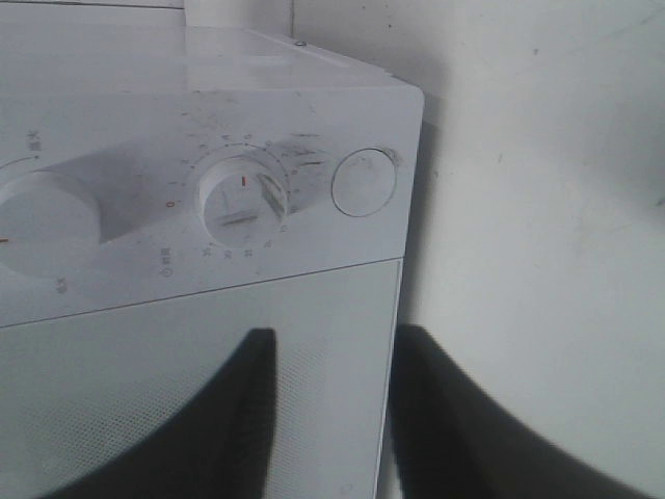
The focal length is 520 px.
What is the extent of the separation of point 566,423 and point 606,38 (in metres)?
0.144

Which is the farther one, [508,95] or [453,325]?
[453,325]

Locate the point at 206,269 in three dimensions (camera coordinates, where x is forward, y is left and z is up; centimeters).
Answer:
(23.9, 5.8, -1.9)

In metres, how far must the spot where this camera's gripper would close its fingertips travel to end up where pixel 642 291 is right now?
0.113

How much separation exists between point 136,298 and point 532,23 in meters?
0.201

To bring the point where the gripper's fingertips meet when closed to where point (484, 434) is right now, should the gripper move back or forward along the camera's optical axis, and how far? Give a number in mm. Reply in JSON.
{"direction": "back", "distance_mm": 46}

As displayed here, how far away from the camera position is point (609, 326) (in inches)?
7.25

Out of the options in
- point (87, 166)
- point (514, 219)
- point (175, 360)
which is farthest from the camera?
point (175, 360)

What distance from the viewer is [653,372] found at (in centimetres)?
17.0

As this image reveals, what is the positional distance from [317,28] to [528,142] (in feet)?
0.808

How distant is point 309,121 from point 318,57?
10.6 cm

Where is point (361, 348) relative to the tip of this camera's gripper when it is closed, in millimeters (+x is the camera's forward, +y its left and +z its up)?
(177, -16, -37)

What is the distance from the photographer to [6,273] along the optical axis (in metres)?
0.207

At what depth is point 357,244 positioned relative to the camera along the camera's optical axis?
26.6 cm

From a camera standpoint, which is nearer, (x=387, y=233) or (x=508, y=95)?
(x=508, y=95)

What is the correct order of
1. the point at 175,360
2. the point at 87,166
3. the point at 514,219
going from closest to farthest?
the point at 87,166, the point at 514,219, the point at 175,360

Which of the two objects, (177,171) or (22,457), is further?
(22,457)

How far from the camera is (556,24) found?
0.192 m

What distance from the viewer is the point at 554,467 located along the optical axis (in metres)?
0.066

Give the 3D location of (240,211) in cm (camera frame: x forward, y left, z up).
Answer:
(21.5, 3.8, 0.7)

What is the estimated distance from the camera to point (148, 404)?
25.8 centimetres

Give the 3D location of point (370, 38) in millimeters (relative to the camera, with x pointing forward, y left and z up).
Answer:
(327, -24, 119)

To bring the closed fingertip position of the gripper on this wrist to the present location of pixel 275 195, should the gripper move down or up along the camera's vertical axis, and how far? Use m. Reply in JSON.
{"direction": "up", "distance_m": 0.045}

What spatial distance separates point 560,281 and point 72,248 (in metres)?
0.186

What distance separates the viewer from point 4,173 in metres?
0.192

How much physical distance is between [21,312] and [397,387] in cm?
17.7

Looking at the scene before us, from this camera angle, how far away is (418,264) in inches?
11.84
